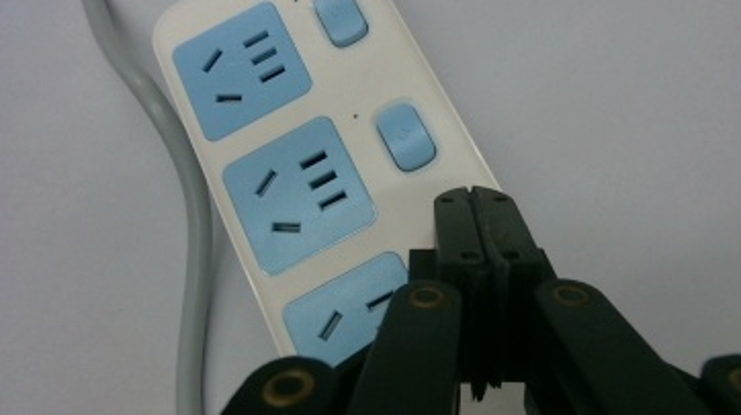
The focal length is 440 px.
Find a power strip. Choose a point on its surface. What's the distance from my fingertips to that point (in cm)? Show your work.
Where the fingertips would meet: at (474, 219), depth ≈ 11.2 cm
Power strip: at (332, 144), depth ≈ 12.1 cm
Forward = object depth − fingertip depth = 12.1 − 11.2 = 0.9 cm
Right of the fingertips ≈ -3.8 cm
Down from the fingertips ≈ -2.0 cm
Distance = √(forward² + right² + down²) = √(0.9² + (-3.8)² + (-2.0)²) = 4.4 cm
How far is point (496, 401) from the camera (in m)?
0.120
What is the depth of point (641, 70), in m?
0.150
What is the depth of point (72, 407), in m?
0.143
